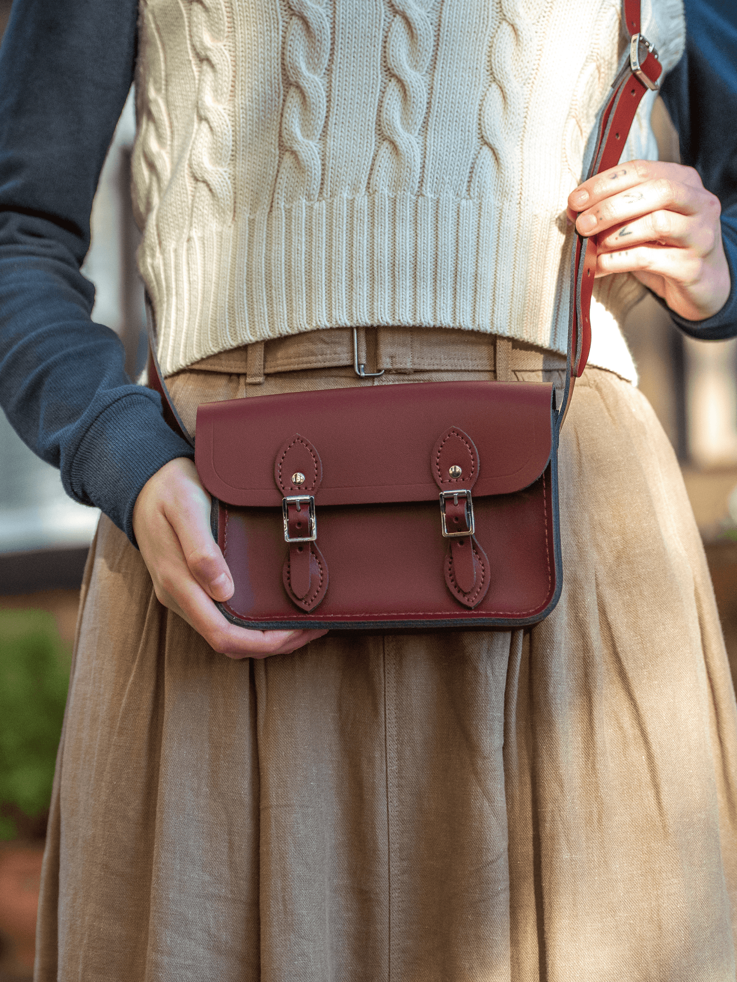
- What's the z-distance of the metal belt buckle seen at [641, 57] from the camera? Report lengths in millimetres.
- 626 mm
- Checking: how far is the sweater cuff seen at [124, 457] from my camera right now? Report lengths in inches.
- 23 in
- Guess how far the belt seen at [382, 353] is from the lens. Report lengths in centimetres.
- 62 cm
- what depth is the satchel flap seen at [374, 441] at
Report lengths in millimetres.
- 590 mm
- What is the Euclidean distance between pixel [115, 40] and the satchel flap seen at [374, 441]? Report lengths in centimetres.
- 32 cm
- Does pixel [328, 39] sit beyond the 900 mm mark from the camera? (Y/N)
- N
